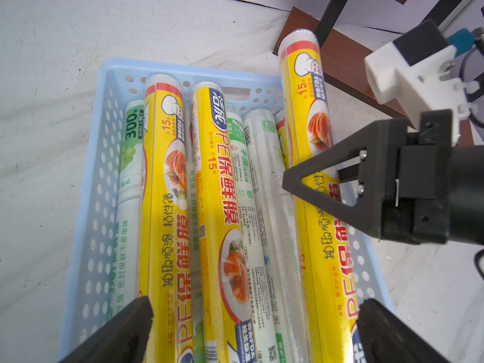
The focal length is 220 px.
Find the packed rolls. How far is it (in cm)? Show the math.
Location: (222, 199)
Edges: (199, 236), (242, 231)
Apparent span = sqrt((242 - 199)^2 + (236 - 231)^2) = 43 px
Actual span: about 3.8 cm
Depth = focal length * actual span / apparent span = 220 * 3.8 / 43 = 19.4 cm
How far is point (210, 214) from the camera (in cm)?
19.2
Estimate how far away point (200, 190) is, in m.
0.204
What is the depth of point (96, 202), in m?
0.179
